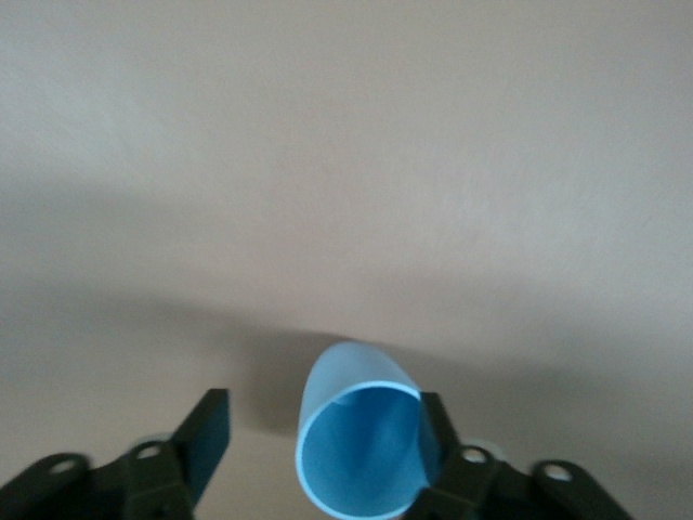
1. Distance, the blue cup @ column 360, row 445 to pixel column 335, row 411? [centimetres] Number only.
3.7
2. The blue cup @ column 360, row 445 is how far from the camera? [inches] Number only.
10.9
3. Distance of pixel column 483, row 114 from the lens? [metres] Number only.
0.295
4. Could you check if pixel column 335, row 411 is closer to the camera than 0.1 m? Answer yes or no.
No
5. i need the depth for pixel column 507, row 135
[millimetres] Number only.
299
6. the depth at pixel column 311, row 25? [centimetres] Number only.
27.6
